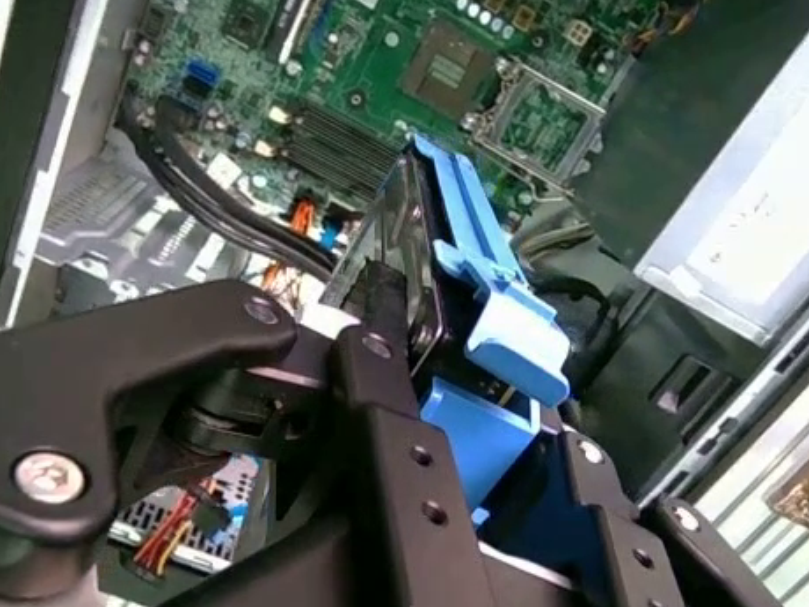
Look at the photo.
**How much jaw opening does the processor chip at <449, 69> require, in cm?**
4.0 cm.

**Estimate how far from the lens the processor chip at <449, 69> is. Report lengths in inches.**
15.3 in.

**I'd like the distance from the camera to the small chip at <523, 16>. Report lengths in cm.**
37.0 cm.

